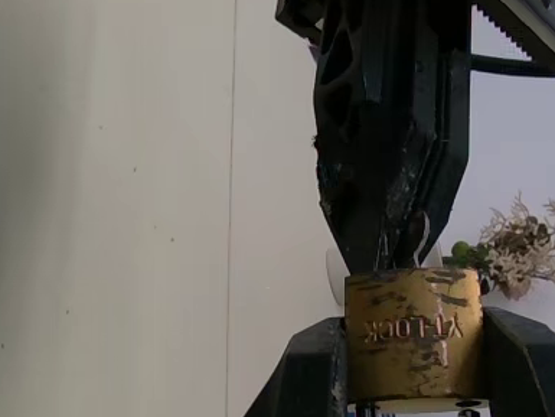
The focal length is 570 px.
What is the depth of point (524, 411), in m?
0.075
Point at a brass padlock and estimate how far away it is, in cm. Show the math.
Location: (414, 338)
Endpoints: (348, 337), (482, 332)
Size in pixels = sqrt((482 - 348)^2 + (337 - 332)^2) = 134 px
True size: about 2.2 cm
Distance = focal length * true size / size in pixels = 570 * 2.2 / 134 = 9.4 cm
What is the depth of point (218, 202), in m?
0.403
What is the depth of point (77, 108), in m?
0.272
